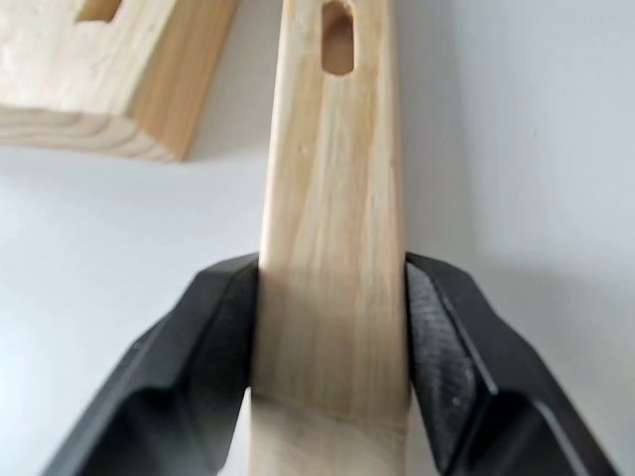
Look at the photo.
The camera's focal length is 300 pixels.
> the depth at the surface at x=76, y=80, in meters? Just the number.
0.091
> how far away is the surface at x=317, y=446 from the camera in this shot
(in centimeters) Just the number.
7.2
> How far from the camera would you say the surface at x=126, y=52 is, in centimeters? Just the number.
9.3
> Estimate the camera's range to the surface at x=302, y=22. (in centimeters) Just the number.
9.9
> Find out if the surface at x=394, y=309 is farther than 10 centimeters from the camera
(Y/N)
N
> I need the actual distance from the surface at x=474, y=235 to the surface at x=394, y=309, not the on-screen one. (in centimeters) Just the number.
4.9
